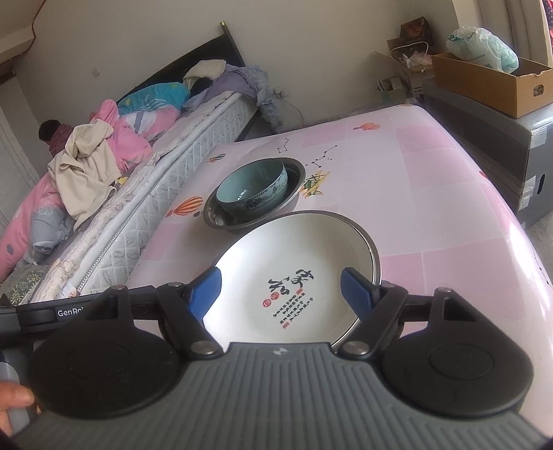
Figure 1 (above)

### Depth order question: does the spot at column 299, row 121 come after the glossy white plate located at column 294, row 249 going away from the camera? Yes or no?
Yes.

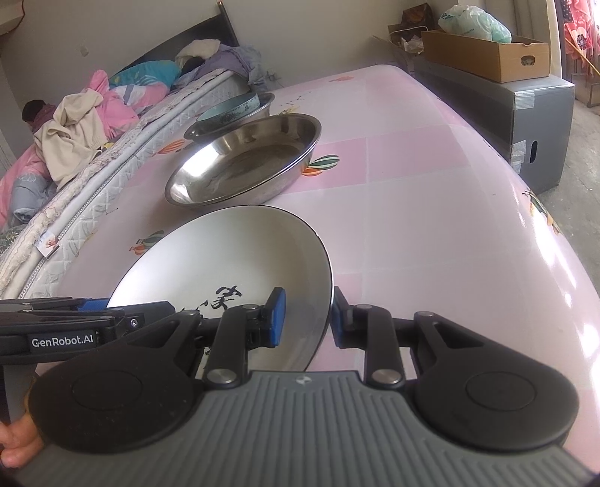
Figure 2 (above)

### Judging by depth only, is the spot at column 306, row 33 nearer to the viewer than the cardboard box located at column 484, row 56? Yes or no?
No.

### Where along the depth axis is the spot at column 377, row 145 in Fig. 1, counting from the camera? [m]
Roughly 0.43 metres from the viewpoint.

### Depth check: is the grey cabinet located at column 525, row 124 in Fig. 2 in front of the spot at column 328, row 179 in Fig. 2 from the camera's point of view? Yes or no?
No.

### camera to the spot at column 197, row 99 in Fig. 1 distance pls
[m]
It's 1.44 metres away.

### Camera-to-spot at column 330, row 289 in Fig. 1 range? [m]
It's 0.24 metres away.

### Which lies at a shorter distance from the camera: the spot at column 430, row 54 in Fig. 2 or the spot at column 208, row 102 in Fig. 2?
I'd say the spot at column 430, row 54 in Fig. 2.

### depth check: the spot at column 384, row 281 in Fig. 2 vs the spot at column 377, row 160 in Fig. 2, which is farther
The spot at column 377, row 160 in Fig. 2 is the farther one.

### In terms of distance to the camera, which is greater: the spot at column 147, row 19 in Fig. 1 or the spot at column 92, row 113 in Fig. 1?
The spot at column 92, row 113 in Fig. 1, I'd say.

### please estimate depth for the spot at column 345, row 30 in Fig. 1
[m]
Its depth is about 1.37 metres.

